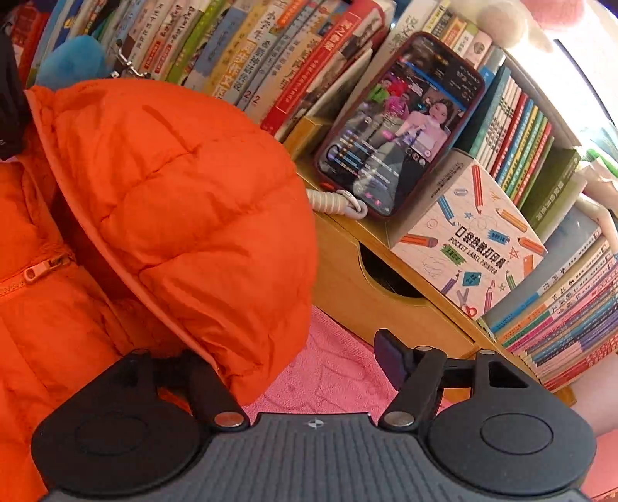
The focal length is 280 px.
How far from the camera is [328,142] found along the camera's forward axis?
20.2 cm

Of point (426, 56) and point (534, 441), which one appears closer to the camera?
point (534, 441)

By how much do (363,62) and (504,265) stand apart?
0.203 meters

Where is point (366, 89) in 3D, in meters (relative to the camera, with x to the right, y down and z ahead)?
(0.039, -0.135, 0.191)

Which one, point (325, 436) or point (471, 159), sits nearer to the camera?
point (325, 436)

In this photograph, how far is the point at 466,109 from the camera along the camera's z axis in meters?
0.191

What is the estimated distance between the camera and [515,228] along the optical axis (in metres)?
0.187

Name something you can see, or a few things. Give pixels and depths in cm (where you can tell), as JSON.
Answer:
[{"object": "orange puffer jacket", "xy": [185, 200]}, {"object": "pink cloth", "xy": [332, 370], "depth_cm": 22.0}]

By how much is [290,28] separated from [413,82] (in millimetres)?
110

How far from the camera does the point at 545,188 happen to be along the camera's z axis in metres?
0.225

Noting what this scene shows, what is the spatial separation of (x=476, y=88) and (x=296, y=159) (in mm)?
169

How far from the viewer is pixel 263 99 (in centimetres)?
21.2

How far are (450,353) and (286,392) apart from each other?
16.4 centimetres

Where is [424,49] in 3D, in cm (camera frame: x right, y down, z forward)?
(9.0, -17.9, 17.8)

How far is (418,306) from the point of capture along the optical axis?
23.2 cm

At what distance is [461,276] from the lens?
215 mm

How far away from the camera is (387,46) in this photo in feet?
0.643

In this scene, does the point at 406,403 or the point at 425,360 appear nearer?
the point at 406,403
